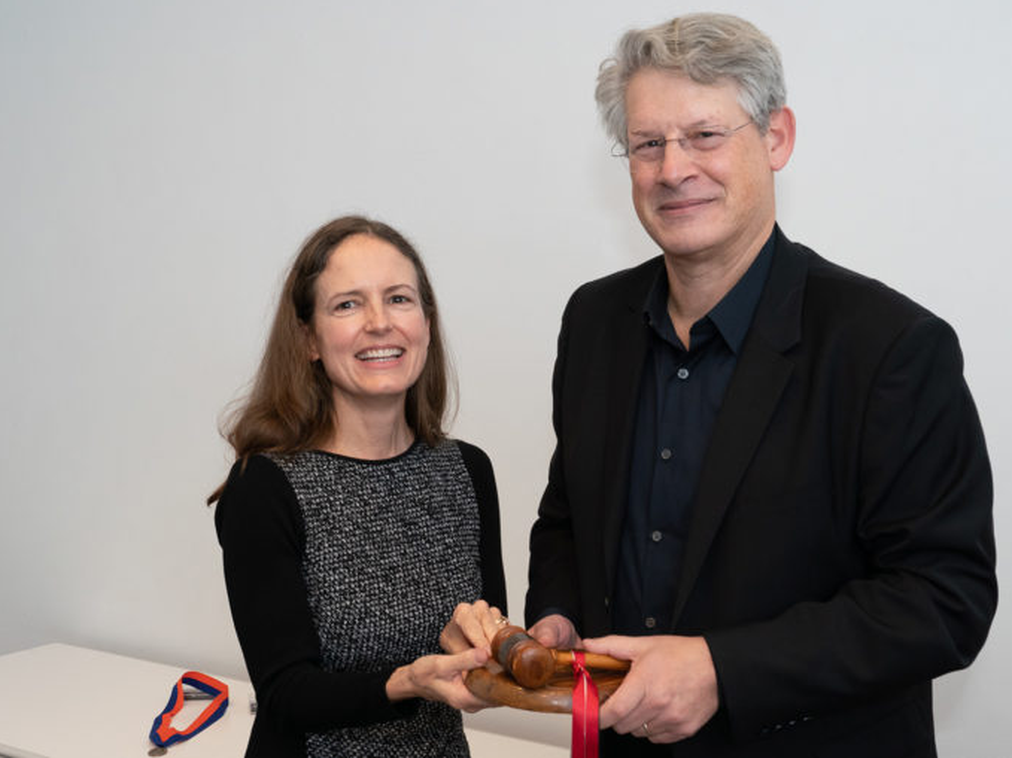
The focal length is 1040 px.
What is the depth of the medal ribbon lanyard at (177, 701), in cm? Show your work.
Edge pixels: (203, 673), (161, 748)
Physical size: about 24.2 cm
Size in pixels = sqrt((203 - 161)^2 + (748 - 673)^2) = 86 px
Depth = focal length * physical size / size in pixels = 1040 * 24.2 / 86 = 292.7 cm
